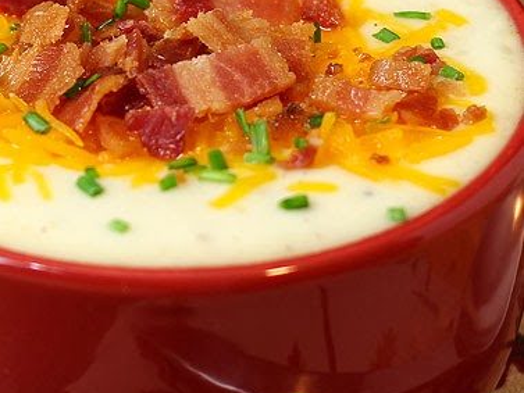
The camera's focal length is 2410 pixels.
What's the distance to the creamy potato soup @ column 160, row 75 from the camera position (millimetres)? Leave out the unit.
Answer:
365
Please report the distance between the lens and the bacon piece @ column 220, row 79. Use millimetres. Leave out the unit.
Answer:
365
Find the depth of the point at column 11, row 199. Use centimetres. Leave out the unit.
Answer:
35
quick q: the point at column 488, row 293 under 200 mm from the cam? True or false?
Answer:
False.
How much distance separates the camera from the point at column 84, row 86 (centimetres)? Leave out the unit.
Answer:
37
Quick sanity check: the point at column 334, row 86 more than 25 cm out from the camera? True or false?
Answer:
True.
